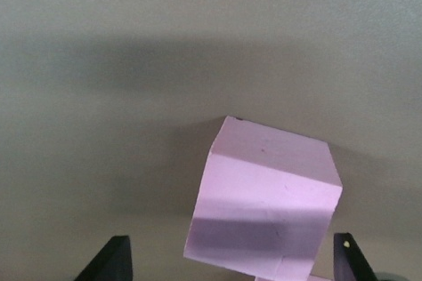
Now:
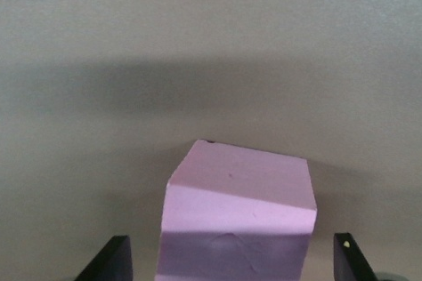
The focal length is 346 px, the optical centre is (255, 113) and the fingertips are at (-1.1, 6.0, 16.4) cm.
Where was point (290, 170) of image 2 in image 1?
[314, 150]
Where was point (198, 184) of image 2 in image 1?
[235, 155]
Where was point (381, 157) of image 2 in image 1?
[395, 146]
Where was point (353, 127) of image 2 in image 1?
[373, 116]
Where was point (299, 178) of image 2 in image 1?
[323, 158]
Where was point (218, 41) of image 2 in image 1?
[256, 25]
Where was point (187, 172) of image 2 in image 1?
[224, 144]
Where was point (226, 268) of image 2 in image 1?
[254, 232]
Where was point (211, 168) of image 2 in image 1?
[244, 142]
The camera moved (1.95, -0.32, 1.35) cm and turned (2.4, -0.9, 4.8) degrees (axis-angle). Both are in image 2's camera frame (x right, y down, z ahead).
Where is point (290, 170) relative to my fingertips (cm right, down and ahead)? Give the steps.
In image 1: (314, 150)
Lens distortion: small
Without the rotation = (314, 150) rotated by (-2.4, 0.9, -4.8) degrees = (323, 159)
Shift in x = 323 - 290 = 33 px
Pixels from centre = 323 - 255 = 68 px
Depth = (focal length * move right - pixels from centre * move ahead) / shift = (346 * 1.95 - 68 * 1.35) / 33 = (674.7 - 91.8) / 33 = 582.9 / 33 = 17.7 cm
Right of the camera = (x - centre x) * depth / focal length = (290 - 255) * 17.7 / 346 = 1.8 cm
Down from the camera = (y - centre y) * depth / focal length = (170 - 113) * 17.7 / 346 = 2.9 cm
From the fingertips = (right, down, depth) - fingertips = (1.8, 2.9, 17.7) - (-1.1, 6.0, 16.4) = (2.9, -3.1, 1.3) cm
If I closed now, would that point be between the fingertips? no
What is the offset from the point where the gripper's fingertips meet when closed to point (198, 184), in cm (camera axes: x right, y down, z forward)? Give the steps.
In image 1: (235, 155)
Lens distortion: small
Without the rotation = (235, 155) rotated by (-2.4, 0.9, -4.8) degrees = (245, 171)
Shift in x = 245 - 198 = 47 px
Pixels from centre = 245 - 255 = -10 px
Depth = (focal length * move right - pixels from centre * move ahead) / shift = (346 * 1.95 - (-10) * 1.35) / 47 = (674.7 - (-13.5)) / 47 = 688.2 / 47 = 14.6 cm
Right of the camera = (x - centre x) * depth / focal length = (198 - 255) * 14.6 / 346 = -2.4 cm
Down from the camera = (y - centre y) * depth / focal length = (184 - 113) * 14.6 / 346 = 3.0 cm
From the fingertips = (right, down, depth) - fingertips = (-2.4, 3.0, 14.6) - (-1.1, 6.0, 16.4) = (-1.3, -3.0, -1.8) cm
If I closed now, would that point be between the fingertips? no
